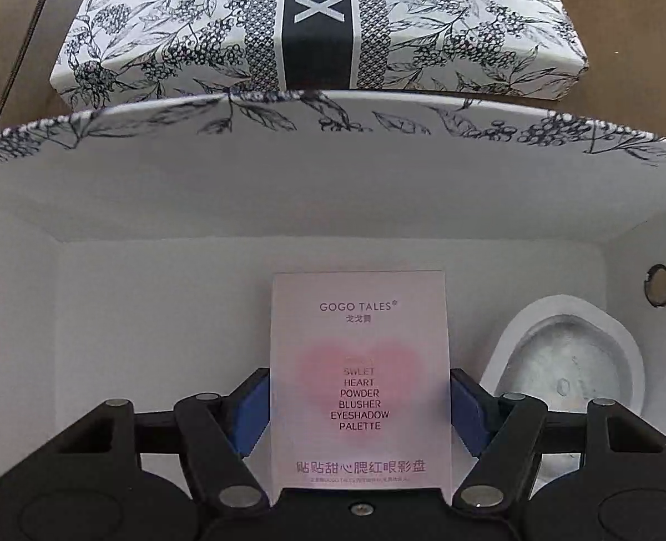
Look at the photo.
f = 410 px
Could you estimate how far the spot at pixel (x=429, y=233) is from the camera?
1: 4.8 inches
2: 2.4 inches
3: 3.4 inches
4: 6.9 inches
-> 4: 6.9 inches
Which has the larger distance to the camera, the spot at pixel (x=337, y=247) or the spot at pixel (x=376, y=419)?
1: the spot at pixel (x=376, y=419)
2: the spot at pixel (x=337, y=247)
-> 2: the spot at pixel (x=337, y=247)
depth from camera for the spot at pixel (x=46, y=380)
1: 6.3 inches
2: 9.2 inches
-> 1: 6.3 inches
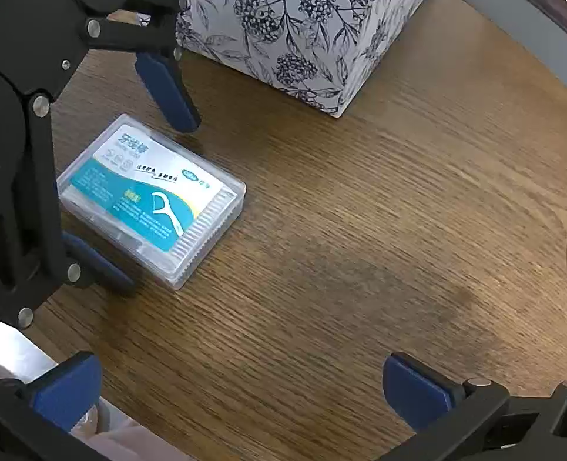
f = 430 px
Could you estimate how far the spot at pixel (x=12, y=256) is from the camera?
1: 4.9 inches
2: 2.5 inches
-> 1: 4.9 inches
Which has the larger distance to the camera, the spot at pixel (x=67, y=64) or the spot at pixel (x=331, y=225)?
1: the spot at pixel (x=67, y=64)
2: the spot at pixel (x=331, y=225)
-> 2: the spot at pixel (x=331, y=225)
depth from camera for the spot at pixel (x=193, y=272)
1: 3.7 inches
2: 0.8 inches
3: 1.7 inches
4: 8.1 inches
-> 4: 8.1 inches
